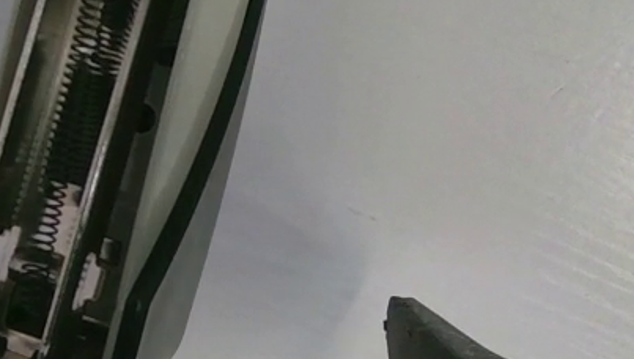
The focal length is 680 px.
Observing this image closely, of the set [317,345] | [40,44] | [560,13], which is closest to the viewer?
[40,44]

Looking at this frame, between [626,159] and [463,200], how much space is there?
3.4 cm

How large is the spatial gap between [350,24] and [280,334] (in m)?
0.084

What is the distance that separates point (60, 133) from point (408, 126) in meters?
0.090

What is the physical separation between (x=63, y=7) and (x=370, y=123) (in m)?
0.087

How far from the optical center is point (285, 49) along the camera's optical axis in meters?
0.148

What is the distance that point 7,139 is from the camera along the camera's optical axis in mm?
73

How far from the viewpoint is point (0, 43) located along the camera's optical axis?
0.156 meters

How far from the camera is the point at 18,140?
7.4 centimetres

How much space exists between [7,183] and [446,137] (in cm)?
10.0

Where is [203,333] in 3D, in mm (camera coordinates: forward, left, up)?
(185, 32, -43)

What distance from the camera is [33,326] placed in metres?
0.075

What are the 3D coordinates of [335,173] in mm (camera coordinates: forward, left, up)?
(158, -4, 1)

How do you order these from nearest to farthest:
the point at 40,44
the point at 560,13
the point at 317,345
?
1. the point at 40,44
2. the point at 560,13
3. the point at 317,345

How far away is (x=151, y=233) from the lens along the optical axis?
3.33 inches

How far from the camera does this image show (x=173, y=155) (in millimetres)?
87

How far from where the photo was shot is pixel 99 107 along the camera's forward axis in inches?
3.00

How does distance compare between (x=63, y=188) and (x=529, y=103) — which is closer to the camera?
(x=63, y=188)

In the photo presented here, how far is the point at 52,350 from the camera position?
0.075 metres

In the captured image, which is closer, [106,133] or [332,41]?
[106,133]

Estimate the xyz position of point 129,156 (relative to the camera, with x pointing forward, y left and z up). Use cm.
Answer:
(7.9, 2.2, 0.3)
